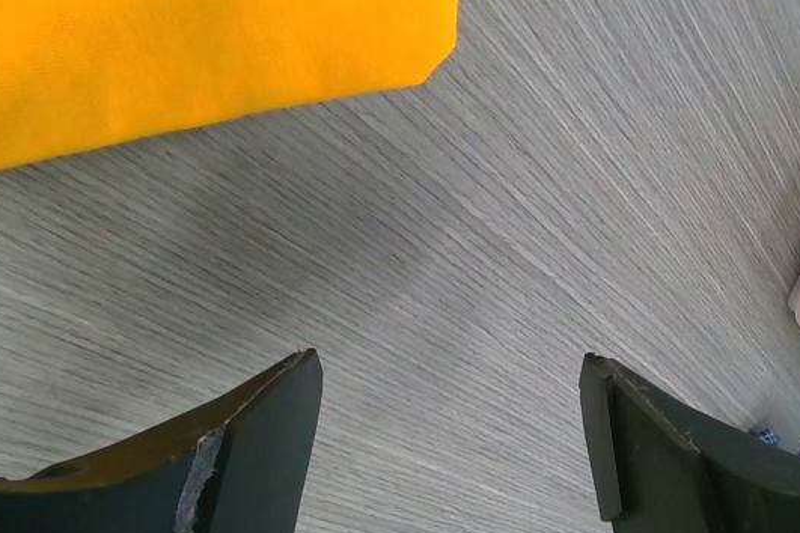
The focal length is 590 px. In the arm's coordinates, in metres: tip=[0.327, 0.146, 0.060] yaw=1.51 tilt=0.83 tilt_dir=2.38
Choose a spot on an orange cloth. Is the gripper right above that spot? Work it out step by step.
Orange cloth: pixel (115, 41)
Where the gripper would land: (368, 323)
Error right in the picture ≈ -0.062 m
Error up in the picture ≈ 0.076 m
Picture right, in the arm's axes = (cos(yaw), sin(yaw)) = (cos(1.51), sin(1.51)) = (0.061, 0.998)
Picture up, in the arm's axes = (-sin(yaw), cos(yaw)) = (-0.998, 0.061)
Move = error right × picture right + error up × picture up = -0.062 × (0.061, 0.998) + 0.076 × (-0.998, 0.061) = (-0.080, -0.057) m
Target = tip + move = (0.327, 0.146) + (-0.080, -0.057) = (0.247, 0.089) m
Length of the move = √((-0.080)² + (-0.057)²) = 0.098 m
Lined up (within 0.02 m)? 0.098 ≥ 0.02, so no
